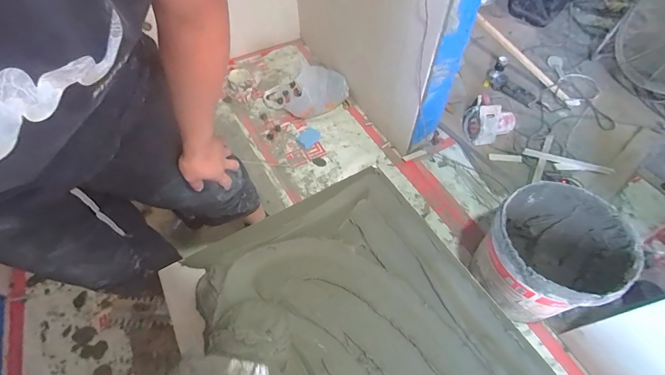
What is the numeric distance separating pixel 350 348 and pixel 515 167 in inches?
43.18

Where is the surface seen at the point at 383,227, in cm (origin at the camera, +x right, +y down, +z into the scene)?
(12.2, 9.5, 75.7)

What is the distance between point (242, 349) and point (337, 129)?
1097 mm

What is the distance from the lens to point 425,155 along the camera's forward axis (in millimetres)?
1392

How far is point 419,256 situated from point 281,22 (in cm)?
169.2

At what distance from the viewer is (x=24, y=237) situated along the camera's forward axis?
1.470ft

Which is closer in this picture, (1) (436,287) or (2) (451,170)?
(1) (436,287)

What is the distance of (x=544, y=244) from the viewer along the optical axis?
1.052 meters

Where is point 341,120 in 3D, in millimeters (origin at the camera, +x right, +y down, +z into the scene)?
(42, -321, 1534)

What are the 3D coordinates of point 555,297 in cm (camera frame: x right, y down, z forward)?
(53.1, 26.0, 75.7)

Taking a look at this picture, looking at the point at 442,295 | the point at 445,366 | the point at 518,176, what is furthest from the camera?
the point at 518,176

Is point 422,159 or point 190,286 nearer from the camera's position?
point 190,286

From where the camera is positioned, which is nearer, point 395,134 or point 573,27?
point 395,134

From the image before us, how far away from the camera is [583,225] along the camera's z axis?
91.7 cm

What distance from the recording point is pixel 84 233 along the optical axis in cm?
50.7

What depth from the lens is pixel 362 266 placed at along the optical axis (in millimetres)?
713

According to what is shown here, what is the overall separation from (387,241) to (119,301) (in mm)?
930

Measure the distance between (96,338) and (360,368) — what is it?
928mm

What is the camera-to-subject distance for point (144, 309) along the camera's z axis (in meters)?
1.025

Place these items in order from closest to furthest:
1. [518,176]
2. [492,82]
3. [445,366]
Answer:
1. [445,366]
2. [518,176]
3. [492,82]

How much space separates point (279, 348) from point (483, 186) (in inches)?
40.92

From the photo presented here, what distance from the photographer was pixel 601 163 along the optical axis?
4.158 feet

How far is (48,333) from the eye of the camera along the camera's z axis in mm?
1020
